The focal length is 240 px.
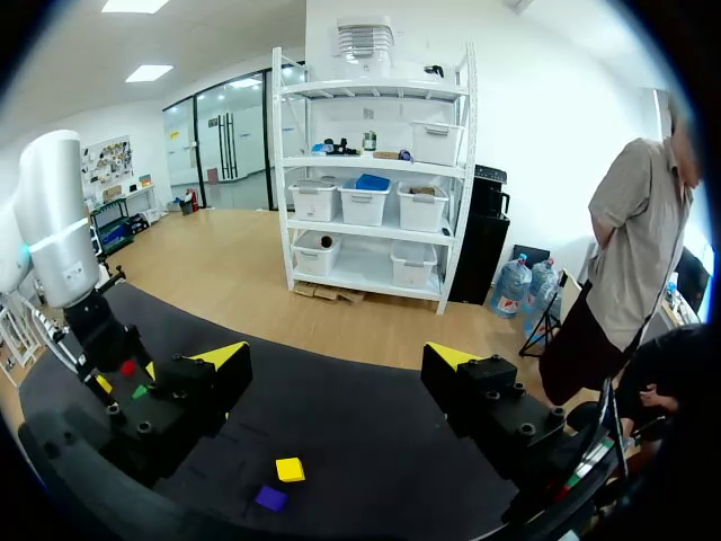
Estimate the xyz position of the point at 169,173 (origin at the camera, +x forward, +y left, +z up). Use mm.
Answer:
(3620, 3548, 1811)

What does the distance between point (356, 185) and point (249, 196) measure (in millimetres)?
2758

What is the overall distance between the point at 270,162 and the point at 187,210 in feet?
6.14

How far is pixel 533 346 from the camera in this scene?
1.16m

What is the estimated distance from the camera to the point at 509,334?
4.305 feet

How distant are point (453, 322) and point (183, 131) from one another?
16.064 feet

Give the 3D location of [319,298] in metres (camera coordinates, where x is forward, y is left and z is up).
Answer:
(1.734, 0.185, -0.264)

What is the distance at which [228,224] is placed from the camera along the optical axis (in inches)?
120.43

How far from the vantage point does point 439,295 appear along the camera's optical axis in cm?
151.6

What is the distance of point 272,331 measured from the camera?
1426 millimetres

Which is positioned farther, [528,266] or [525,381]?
[528,266]

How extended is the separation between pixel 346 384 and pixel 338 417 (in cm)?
6.4

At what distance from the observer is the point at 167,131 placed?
3.15 m

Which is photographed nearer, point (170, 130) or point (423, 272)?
point (423, 272)

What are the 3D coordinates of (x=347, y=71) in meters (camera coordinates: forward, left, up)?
(1.043, -0.017, 1.093)

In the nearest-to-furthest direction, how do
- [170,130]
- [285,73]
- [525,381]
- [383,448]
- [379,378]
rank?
[383,448], [379,378], [525,381], [285,73], [170,130]

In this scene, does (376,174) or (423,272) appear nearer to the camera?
(423,272)

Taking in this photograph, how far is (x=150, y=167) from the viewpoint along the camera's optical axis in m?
3.11

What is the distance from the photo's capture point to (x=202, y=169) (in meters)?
3.46

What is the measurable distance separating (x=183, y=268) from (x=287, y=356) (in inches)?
90.00

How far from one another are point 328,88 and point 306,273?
1.27 m

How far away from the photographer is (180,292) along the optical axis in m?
1.73

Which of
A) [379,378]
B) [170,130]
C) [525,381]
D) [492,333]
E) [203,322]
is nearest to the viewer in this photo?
[379,378]
